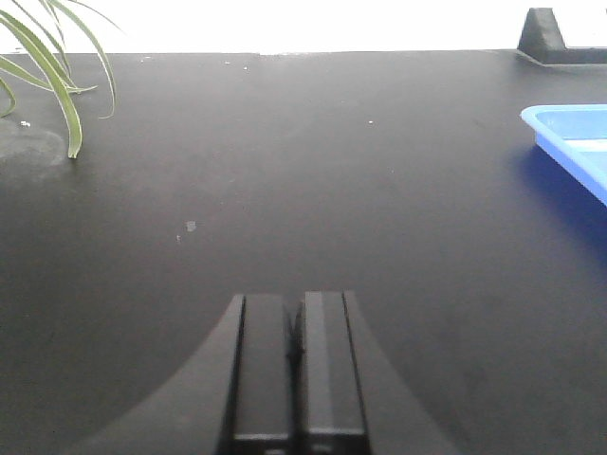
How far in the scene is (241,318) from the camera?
0.10 metres

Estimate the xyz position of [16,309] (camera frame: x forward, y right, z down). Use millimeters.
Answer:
(302, -179, 64)

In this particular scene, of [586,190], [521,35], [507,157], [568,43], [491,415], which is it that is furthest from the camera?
[521,35]

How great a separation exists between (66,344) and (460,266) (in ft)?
0.87

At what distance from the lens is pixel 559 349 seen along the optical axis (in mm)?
279

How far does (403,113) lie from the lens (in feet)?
1.90

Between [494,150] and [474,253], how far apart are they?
186 millimetres

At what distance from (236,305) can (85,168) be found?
40.0cm

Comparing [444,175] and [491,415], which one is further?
[444,175]

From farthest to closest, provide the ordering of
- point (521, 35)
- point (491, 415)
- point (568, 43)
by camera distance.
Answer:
1. point (521, 35)
2. point (568, 43)
3. point (491, 415)

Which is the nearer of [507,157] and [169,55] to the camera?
[507,157]

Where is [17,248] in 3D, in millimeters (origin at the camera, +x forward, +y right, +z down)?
(353, -208, 29)

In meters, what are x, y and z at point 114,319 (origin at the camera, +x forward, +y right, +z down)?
(0.296, -0.114, 0.069)

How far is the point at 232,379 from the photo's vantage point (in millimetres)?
83

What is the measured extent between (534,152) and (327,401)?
0.49 m

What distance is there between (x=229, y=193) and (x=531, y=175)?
0.29 meters

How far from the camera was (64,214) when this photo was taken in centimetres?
39.0

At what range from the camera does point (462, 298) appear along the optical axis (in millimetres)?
314

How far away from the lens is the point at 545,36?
0.75m

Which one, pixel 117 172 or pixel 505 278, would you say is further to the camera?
pixel 117 172

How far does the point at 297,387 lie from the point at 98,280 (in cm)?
27.3

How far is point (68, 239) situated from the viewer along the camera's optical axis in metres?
0.36

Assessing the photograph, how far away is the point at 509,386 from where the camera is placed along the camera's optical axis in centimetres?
25.9
